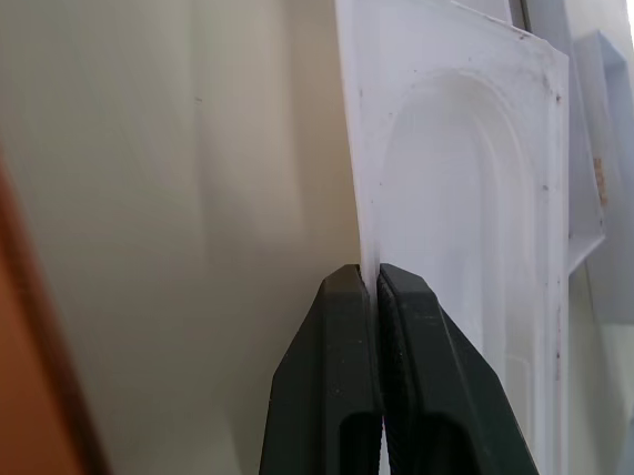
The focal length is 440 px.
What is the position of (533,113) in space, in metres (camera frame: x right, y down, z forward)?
(0.075, -0.043, 0.150)

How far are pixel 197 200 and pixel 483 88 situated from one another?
9.6cm

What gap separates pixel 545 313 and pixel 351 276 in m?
0.107

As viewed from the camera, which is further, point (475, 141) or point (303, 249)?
point (475, 141)

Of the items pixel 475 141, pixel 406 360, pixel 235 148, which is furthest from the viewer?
pixel 475 141

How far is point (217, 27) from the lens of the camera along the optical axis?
0.090 m

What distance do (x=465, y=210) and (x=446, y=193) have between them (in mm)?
11

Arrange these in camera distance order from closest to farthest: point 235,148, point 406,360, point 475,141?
point 406,360
point 235,148
point 475,141

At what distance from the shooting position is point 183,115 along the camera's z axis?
0.083m

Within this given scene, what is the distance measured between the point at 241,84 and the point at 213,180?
0.022 metres

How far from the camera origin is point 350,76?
10.1 centimetres

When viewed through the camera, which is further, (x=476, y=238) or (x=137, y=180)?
(x=476, y=238)

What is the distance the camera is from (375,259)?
97mm

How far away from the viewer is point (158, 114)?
7.9 cm

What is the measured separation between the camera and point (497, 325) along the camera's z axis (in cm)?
14.1

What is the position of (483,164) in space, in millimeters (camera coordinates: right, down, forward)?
(53, -23, 139)

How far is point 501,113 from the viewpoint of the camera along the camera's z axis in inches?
5.44

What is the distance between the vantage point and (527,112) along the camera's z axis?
0.147 m

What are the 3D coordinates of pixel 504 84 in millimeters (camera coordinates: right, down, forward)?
(60, -49, 137)

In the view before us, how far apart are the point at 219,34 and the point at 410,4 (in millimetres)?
50

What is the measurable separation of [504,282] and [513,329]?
0.64 inches

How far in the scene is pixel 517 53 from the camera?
14.3 centimetres

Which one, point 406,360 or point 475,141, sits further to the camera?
point 475,141
